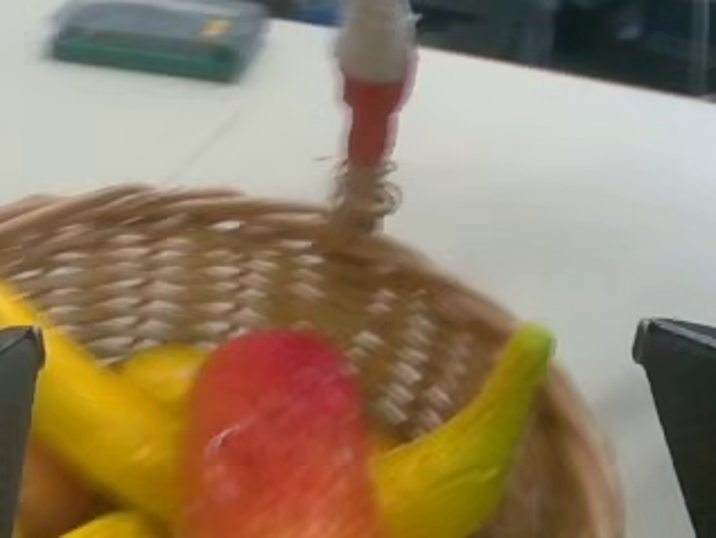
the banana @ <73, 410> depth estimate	221 millimetres
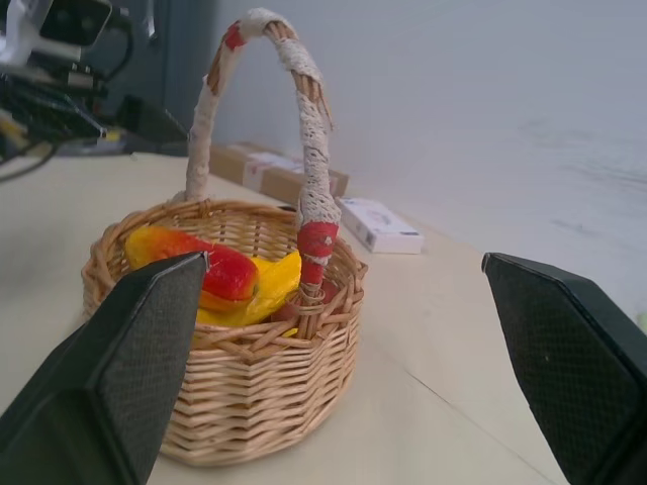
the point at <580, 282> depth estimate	71 millimetres
